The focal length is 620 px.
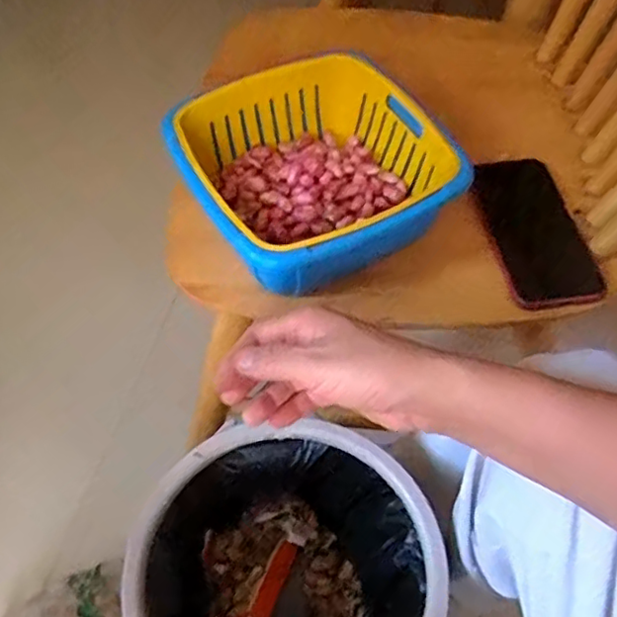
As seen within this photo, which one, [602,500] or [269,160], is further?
[269,160]

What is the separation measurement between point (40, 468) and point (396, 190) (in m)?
0.71

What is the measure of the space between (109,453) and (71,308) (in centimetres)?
25.2

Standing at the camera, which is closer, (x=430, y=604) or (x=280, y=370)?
(x=280, y=370)

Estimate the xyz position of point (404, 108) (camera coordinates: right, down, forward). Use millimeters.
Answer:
(81, -169, 527)

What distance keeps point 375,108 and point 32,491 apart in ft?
2.44

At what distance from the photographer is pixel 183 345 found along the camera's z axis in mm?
1099

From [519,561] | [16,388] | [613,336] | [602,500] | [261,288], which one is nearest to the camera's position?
[602,500]

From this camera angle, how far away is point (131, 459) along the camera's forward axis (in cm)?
101.1

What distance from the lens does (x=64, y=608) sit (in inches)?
27.74

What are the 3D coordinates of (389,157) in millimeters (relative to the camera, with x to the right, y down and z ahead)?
(73, -136, 563)

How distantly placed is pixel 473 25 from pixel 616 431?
52.1cm

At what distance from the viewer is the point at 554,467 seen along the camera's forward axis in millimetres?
333

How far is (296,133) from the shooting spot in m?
0.59

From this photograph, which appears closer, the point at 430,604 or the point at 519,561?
the point at 519,561

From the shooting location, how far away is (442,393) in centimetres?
33.6

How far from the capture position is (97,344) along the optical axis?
105.1 cm

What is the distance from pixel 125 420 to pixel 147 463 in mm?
80

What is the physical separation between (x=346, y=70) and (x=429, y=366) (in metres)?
0.33

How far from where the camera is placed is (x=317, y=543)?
677 millimetres

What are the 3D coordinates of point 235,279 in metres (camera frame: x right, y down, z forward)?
(-0.059, -0.024, 0.506)

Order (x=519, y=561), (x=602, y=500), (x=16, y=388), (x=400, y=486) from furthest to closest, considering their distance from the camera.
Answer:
(x=16, y=388)
(x=400, y=486)
(x=519, y=561)
(x=602, y=500)

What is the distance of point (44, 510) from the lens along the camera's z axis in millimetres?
917
